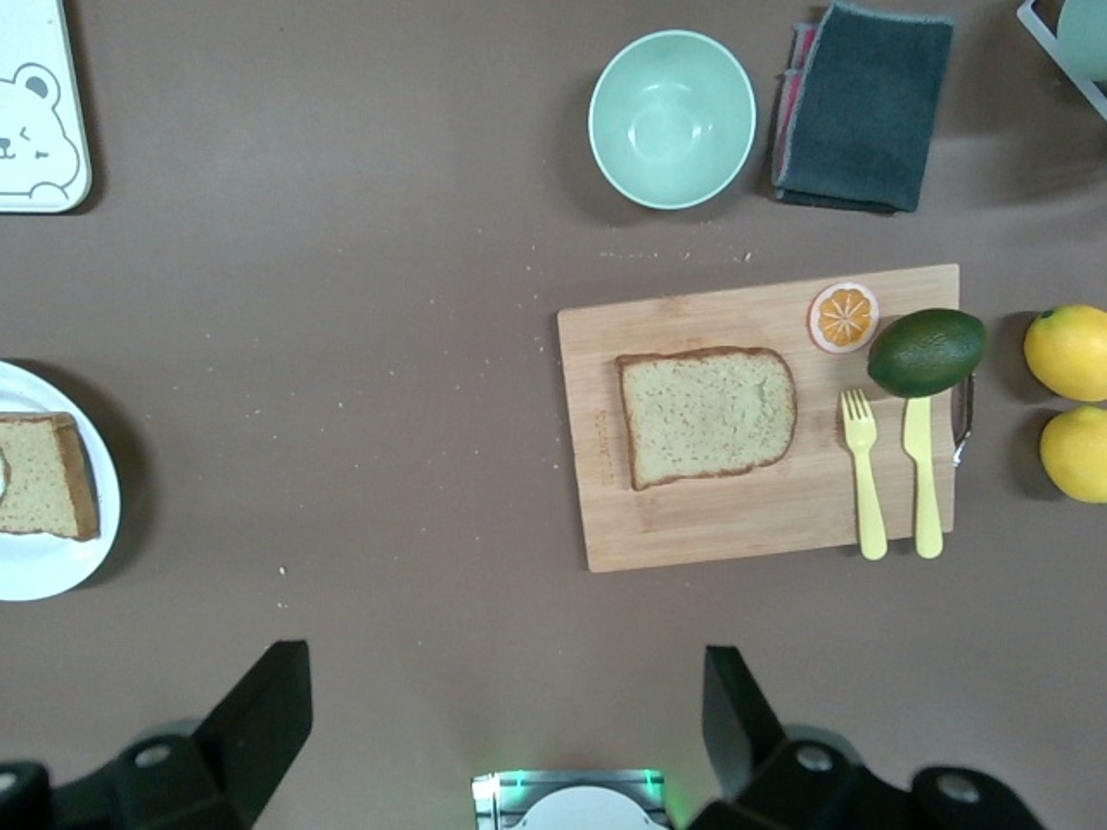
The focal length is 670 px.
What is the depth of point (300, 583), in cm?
63.2
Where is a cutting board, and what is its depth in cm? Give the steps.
Pixel: (789, 505)
Endpoints: (757, 288), (784, 551)
Size in the image = √((784 − 757)² + (551 − 288)²) = 264 px
True size ≈ 23.6 cm
Distance from the camera = focal length × true size ÷ size in the image = 670 × 23.6 ÷ 264 = 59.9 cm
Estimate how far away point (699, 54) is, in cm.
48.6
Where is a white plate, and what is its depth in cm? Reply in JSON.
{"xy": [44, 566], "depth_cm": 60.3}
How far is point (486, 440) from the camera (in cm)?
59.5
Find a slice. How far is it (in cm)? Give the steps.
Pixel: (710, 414)
Endpoints: (627, 423), (794, 401)
Size in the image = √((794 − 627)² + (423 − 401)²) = 168 px
True size ≈ 13.8 cm
Distance from the camera = focal length × true size ÷ size in the image = 670 × 13.8 ÷ 168 = 55.0 cm
